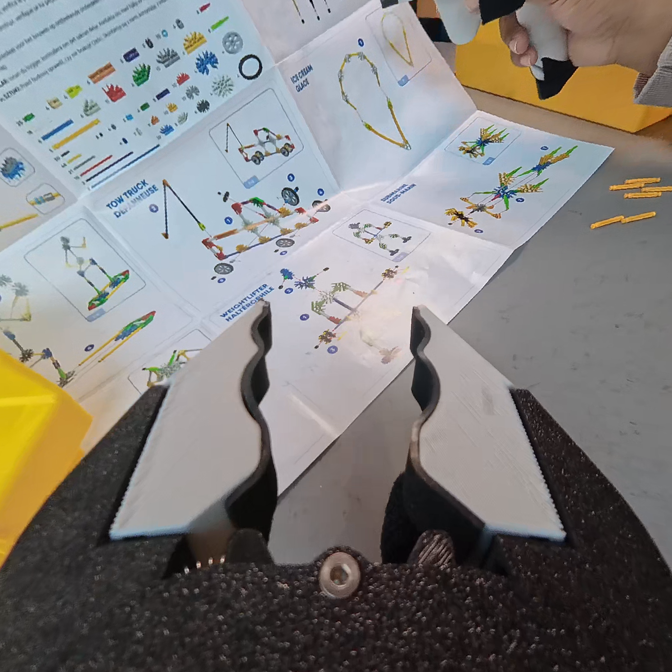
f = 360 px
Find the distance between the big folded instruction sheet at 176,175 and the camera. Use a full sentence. The depth of the big folded instruction sheet at 176,175 is 11.8 in.
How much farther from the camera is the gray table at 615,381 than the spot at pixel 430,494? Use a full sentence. Along the depth axis, the gray table at 615,381 lies beyond the spot at pixel 430,494 by 4.7 in.
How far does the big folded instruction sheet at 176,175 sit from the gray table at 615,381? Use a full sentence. The gray table at 615,381 and the big folded instruction sheet at 176,175 are 13.2 in apart.
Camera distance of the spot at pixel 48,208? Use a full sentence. The spot at pixel 48,208 is at a depth of 10.7 in.
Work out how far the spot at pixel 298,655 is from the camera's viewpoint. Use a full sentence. From the lens, the spot at pixel 298,655 is about 1.7 in away.
